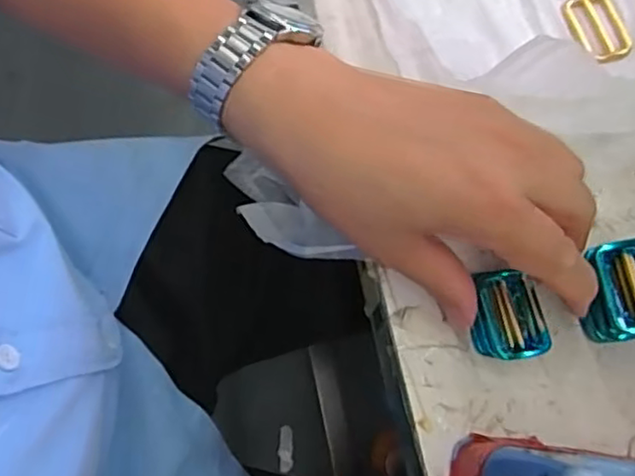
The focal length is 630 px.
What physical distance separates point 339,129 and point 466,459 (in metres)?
0.168

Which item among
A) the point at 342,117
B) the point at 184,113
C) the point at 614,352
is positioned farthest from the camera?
the point at 184,113

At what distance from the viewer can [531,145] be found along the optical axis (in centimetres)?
28.1

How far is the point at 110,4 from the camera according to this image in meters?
0.298

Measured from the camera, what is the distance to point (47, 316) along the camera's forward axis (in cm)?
26.6

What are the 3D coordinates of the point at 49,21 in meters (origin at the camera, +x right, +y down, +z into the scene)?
(-0.140, -0.113, 0.320)

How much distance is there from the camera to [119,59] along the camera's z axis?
0.318 metres

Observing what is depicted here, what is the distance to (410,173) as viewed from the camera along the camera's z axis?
25.8 cm

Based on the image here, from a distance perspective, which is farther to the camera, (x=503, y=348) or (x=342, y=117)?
(x=503, y=348)

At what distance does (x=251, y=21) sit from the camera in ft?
0.947

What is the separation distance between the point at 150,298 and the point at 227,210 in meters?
0.088

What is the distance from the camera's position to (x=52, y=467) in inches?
10.01

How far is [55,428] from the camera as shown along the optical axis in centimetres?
25.9

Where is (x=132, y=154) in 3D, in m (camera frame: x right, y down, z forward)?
(-0.137, -0.062, 0.459)

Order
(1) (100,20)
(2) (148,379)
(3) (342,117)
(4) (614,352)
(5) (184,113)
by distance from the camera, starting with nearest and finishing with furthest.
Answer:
(3) (342,117), (1) (100,20), (4) (614,352), (2) (148,379), (5) (184,113)

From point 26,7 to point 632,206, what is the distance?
34.6 centimetres

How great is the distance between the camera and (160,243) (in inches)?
16.36

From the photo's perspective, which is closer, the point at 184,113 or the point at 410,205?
the point at 410,205

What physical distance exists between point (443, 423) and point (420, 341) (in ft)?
0.136

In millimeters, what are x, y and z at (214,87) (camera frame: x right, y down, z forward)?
(-47, -68, 284)

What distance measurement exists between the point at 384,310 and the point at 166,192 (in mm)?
187

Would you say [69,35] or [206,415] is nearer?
[69,35]

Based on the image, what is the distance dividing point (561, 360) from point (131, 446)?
0.825ft
